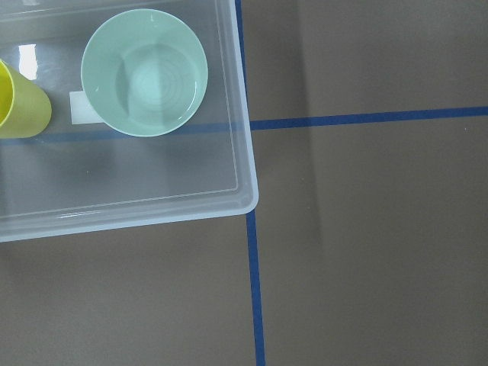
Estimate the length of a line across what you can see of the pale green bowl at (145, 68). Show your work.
True span: about 12.0 cm
Opposite edges: (81, 72), (207, 72)
Apparent span = 207 - 81 = 126 px
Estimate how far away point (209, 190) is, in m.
0.38
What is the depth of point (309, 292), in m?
0.39
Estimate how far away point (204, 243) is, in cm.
38.4
